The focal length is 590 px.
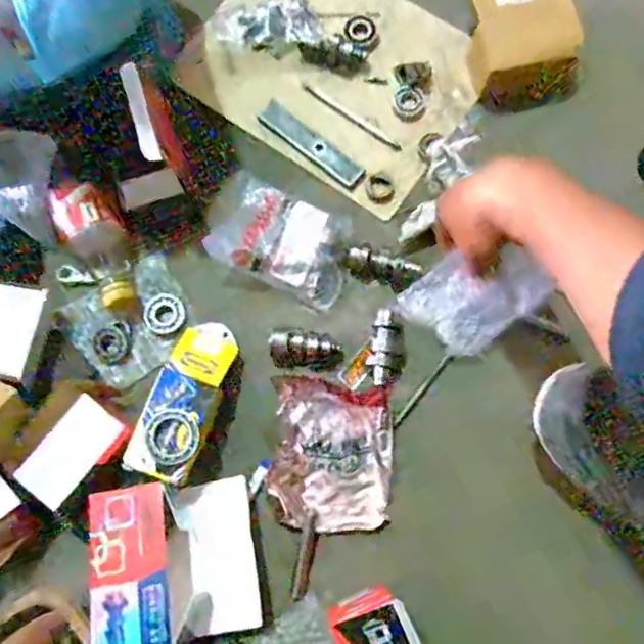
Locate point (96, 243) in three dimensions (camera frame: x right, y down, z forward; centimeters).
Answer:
(-21.6, -7.5, 56.5)

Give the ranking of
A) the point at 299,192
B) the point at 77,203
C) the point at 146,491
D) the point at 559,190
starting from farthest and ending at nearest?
the point at 299,192
the point at 77,203
the point at 146,491
the point at 559,190

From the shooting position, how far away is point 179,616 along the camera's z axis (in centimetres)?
46.6

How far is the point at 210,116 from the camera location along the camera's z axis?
59.0 cm

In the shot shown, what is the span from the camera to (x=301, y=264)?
0.561 meters

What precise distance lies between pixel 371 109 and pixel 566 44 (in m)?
0.199

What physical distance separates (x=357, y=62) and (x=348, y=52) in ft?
0.051

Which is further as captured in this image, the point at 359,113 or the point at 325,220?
the point at 359,113

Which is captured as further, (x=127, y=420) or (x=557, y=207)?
(x=127, y=420)

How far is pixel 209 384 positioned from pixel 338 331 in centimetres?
14.3

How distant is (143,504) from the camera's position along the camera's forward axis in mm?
486

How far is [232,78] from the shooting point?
0.649 m

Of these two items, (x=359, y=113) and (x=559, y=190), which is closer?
(x=559, y=190)

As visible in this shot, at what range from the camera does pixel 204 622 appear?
20.16 inches

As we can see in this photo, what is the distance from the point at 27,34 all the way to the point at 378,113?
1.096 feet

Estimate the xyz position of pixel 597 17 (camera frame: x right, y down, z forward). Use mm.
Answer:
(460, -508, 982)

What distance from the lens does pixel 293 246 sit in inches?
21.93

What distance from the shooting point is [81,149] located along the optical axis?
1.804 feet

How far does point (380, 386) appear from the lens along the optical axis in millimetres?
547

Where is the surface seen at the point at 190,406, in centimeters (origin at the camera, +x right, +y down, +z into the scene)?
(-11.5, 7.4, 51.6)

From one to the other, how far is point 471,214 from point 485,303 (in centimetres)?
13.0

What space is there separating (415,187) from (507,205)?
189 millimetres

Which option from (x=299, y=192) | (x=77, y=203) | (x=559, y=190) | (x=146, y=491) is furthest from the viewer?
(x=299, y=192)
